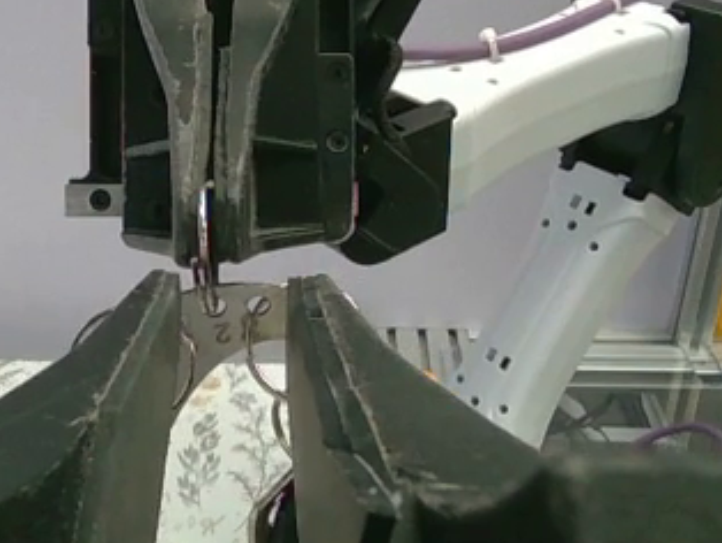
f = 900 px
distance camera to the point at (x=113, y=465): 8 centimeters
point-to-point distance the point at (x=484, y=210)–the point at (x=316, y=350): 77 centimeters
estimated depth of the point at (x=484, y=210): 86 centimeters
